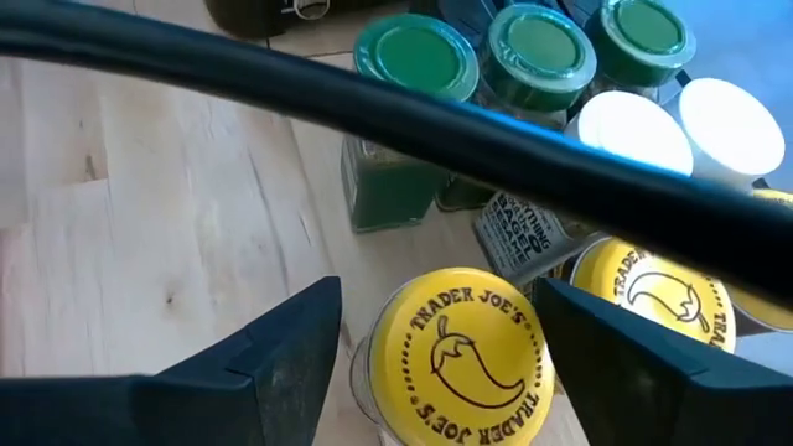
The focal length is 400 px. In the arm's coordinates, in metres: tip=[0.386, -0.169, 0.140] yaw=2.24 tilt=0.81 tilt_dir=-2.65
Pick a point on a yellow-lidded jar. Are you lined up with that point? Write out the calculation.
Yellow-lidded jar: pixel (477, 363)
Going straight down, the gripper lands at: (439, 292)
Error right in the picture ≈ 0.007 m
Error up in the picture ≈ -0.019 m
Picture right, in the arm's axes = (cos(yaw), sin(yaw)) = (cos(2.24), sin(2.24)) = (-0.620, 0.784)
Picture up, in the arm's axes = (-sin(yaw), cos(yaw)) = (-0.784, -0.620)
Move = error right · picture right + error up · picture up = 0.007 · (-0.620, 0.784) + (-0.019) · (-0.784, -0.620) = (0.011, 0.017) m
Goal = tip + move = (0.386, -0.169) + (0.011, 0.017) = (0.397, -0.152) m
Length of the move = √(0.011² + 0.017²) = 0.02025 m
Lined up (within 0.02 m)? 0.02025 ≥ 0.02, so no
